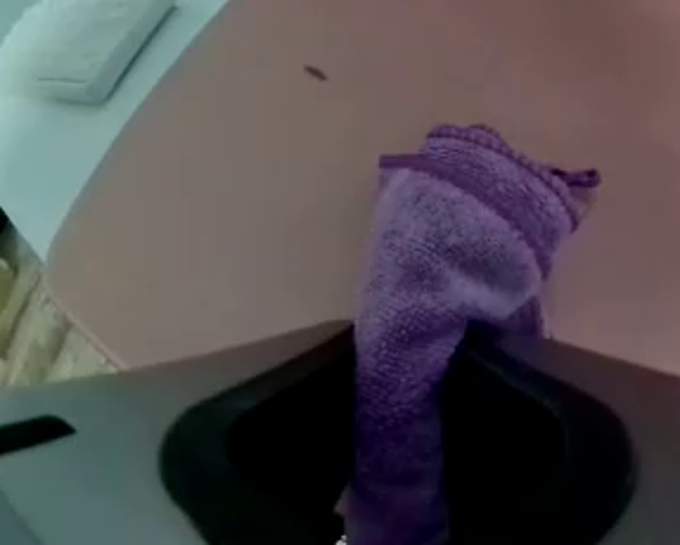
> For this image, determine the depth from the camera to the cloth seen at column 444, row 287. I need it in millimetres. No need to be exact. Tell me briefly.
I'd estimate 86 mm.
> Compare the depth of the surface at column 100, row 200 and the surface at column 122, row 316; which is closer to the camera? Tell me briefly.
the surface at column 122, row 316
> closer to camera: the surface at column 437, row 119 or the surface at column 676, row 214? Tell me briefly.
the surface at column 676, row 214
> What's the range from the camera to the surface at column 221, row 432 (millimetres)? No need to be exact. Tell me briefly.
Looks like 62 mm.
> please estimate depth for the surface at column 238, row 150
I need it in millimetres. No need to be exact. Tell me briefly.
About 178 mm from the camera.
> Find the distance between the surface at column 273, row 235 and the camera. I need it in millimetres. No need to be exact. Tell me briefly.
Roughly 157 mm from the viewpoint.
